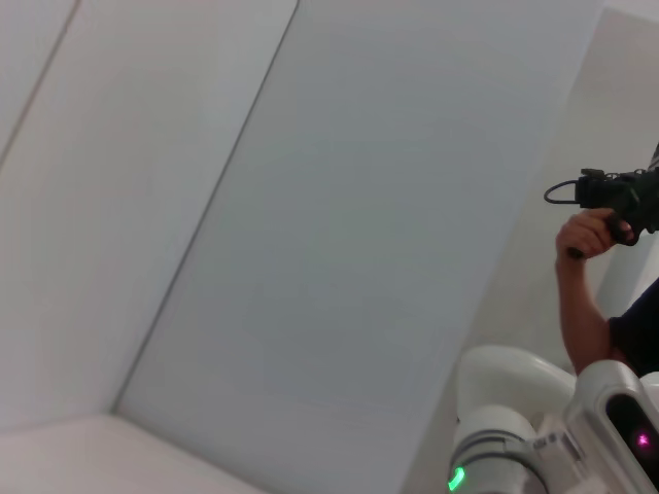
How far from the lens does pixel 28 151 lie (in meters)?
0.507

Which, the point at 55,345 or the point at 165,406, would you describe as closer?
the point at 55,345

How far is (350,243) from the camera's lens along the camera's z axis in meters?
0.819

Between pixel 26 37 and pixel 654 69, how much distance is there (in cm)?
133.6

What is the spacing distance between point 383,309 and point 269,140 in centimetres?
27.4

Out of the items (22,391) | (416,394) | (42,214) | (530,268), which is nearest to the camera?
(42,214)

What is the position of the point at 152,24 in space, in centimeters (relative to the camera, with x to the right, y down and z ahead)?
(-15.7, -21.0, 58.7)

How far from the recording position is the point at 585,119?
4.551 feet

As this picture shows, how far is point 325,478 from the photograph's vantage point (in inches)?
31.30

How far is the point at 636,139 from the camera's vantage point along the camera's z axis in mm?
1369

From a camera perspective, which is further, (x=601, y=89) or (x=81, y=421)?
(x=601, y=89)

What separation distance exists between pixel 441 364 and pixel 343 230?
0.213m

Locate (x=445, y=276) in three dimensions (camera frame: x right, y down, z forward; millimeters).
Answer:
(157, 33, 801)

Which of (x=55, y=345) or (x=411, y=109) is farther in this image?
(x=411, y=109)

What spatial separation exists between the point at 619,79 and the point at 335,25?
831 millimetres

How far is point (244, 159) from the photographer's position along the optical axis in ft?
2.785

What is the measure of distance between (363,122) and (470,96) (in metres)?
0.140

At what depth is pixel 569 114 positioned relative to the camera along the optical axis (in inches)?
54.84

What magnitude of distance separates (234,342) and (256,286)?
0.079m

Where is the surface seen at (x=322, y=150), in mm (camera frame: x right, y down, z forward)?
(0, -133, 836)

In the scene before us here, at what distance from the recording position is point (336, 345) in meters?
0.809

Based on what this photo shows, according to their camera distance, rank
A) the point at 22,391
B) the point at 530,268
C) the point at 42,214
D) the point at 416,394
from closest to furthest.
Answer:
the point at 42,214, the point at 22,391, the point at 416,394, the point at 530,268

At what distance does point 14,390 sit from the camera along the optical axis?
640 millimetres
